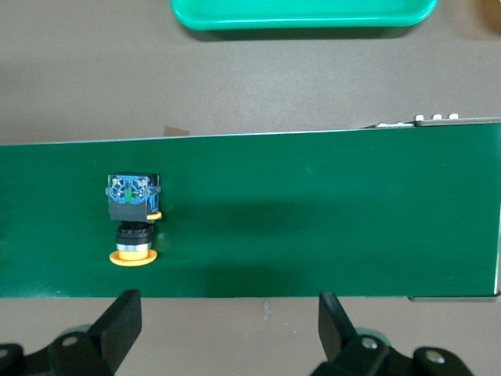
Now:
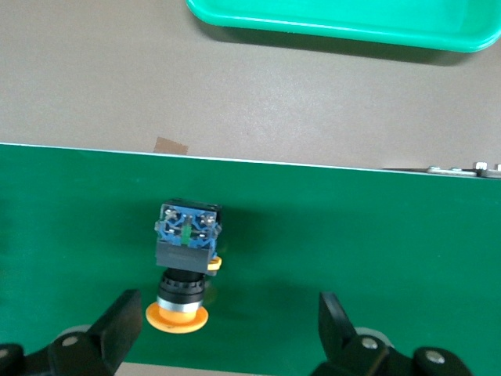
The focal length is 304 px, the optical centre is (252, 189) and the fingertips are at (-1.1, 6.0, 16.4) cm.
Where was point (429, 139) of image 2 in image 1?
[387, 102]
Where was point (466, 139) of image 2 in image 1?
[418, 98]
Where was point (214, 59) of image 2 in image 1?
[202, 57]
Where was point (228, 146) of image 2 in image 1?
[221, 127]
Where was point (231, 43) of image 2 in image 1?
[215, 42]
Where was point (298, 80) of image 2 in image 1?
[273, 66]
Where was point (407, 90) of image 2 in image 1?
[364, 63]
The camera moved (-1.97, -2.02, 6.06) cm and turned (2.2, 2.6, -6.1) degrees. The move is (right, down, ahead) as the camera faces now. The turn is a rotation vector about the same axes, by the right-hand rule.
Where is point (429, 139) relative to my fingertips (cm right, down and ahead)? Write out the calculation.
Same point in image 1: (387, 102)
Lens distortion: small
Without the rotation = (387, 102) rotated by (-2.2, -2.6, 6.1) degrees = (377, 130)
Disparity in x = 377 − 429 = -52 px
Pixels from centre = 377 − 252 = 125 px
Depth = (focal length × move right − pixels from centre × move ahead) ÷ disparity = (304 × (-1.97) − 125 × 6.06) ÷ (-52) = (-598.88 − 757.5) ÷ (-52) = -1356.38 ÷ (-52) = 26.1 cm
Right of the camera = (x − centre x) × depth ÷ focal length = (429 − 252) × 26.1 ÷ 304 = 15.2 cm
Down from the camera = (y − centre y) × depth ÷ focal length = (139 − 189) × 26.1 ÷ 304 = -4.3 cm
Offset = (right, down, depth) − fingertips = (15.2, -4.3, 26.1) − (-1.1, 6.0, 16.4) = (16.3, -10.3, 9.7) cm
If I closed now, would that point be between the fingertips? no
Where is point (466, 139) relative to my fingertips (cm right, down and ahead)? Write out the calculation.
Same point in image 1: (418, 98)
Lens distortion: small
Without the rotation = (418, 98) rotated by (-2.2, -2.6, 6.1) degrees = (407, 129)
Disparity in x = 407 − 466 = -59 px
Pixels from centre = 407 − 252 = 155 px
Depth = (focal length × move right − pixels from centre × move ahead) ÷ disparity = (304 × (-1.97) − 155 × 6.06) ÷ (-59) = (-598.88 − 939.3) ÷ (-59) = -1538.18 ÷ (-59) = 26.1 cm
Right of the camera ≈ 18.6 cm
Down from the camera ≈ -4.3 cm
Offset = (right, down, depth) − fingertips = (18.6, -4.3, 26.1) − (-1.1, 6.0, 16.4) = (19.7, -10.3, 9.7) cm
If I closed now, would that point be between the fingertips? no
